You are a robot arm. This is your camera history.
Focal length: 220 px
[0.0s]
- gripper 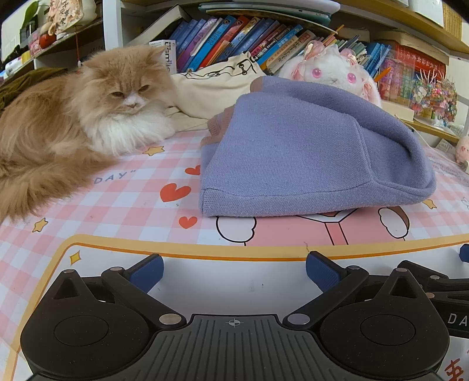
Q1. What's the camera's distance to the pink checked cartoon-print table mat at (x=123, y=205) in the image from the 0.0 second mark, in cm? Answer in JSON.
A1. {"answer_cm": 21.1}

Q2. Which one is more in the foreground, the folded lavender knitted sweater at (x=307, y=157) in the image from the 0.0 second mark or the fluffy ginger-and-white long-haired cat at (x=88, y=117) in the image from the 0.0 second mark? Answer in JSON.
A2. {"answer": "folded lavender knitted sweater"}

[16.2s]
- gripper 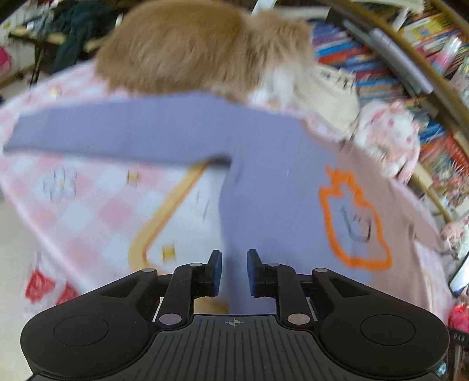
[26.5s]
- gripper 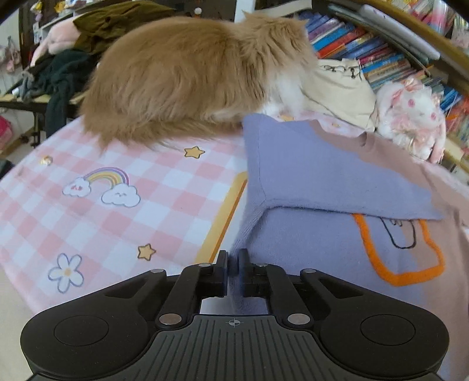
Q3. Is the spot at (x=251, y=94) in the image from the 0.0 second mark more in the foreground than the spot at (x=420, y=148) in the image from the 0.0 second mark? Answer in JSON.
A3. {"answer": false}

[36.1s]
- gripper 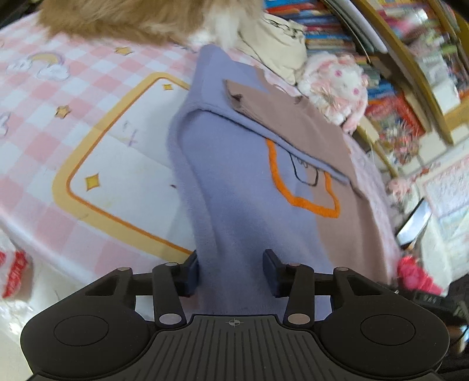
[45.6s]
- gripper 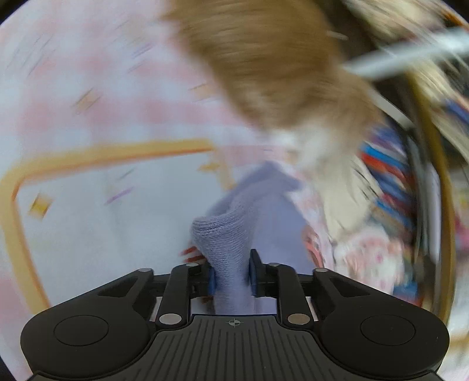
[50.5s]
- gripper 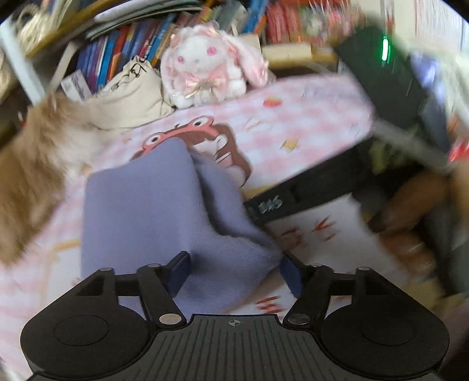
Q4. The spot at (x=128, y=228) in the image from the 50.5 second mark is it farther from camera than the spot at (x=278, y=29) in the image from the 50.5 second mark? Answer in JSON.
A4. {"answer": false}

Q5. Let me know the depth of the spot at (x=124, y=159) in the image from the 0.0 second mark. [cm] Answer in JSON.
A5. {"answer_cm": 29.6}

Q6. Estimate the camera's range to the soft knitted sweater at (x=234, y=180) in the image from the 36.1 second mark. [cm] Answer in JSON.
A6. {"answer_cm": 20.0}

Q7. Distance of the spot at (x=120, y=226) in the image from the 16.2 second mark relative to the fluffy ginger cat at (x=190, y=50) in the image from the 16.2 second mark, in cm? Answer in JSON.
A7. {"answer_cm": 26.8}

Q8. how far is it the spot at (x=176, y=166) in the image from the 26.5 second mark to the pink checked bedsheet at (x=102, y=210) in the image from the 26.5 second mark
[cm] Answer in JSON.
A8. {"answer_cm": 9.9}

